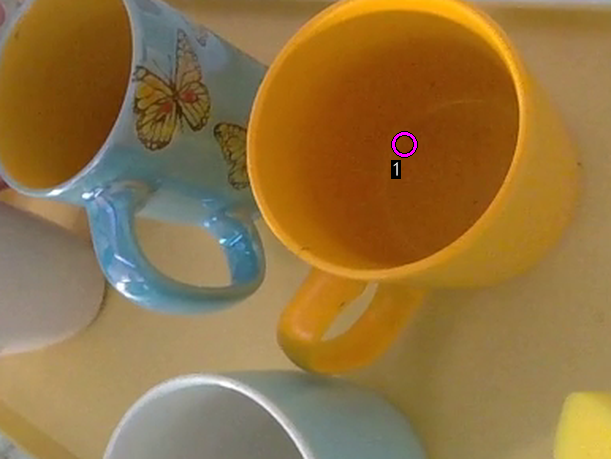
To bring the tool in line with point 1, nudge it right.
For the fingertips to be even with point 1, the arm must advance 7 inches.
